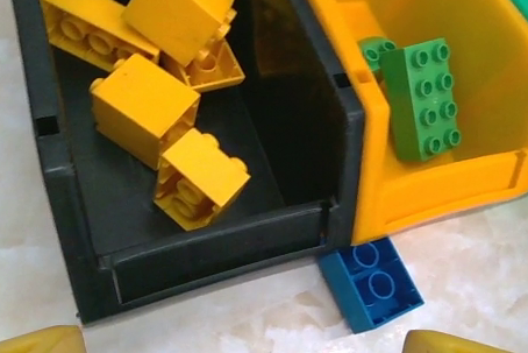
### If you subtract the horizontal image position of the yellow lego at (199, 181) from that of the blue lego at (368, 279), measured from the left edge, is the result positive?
yes

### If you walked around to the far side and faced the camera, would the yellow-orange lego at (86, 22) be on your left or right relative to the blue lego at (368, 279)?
right

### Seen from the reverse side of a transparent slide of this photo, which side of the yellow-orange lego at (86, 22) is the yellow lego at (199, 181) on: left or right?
left

